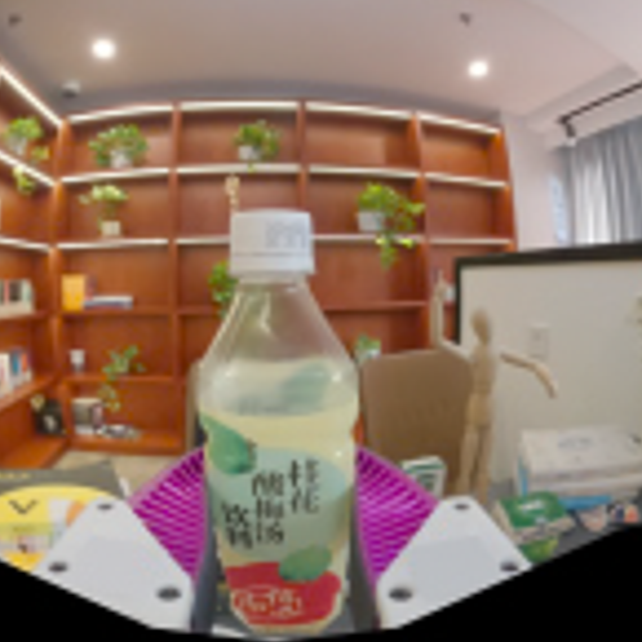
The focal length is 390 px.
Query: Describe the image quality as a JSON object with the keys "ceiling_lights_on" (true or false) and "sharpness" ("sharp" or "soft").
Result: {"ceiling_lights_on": true, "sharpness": "soft"}
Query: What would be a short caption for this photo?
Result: Bottled drink in front of wooden bookshelves
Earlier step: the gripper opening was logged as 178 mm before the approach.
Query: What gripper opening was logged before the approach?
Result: The gripper opening was logged as 178 mm.
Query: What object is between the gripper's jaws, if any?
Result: A plastic drink bottle
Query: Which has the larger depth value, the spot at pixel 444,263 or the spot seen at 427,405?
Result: the spot at pixel 444,263
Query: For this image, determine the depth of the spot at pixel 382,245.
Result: 232 cm
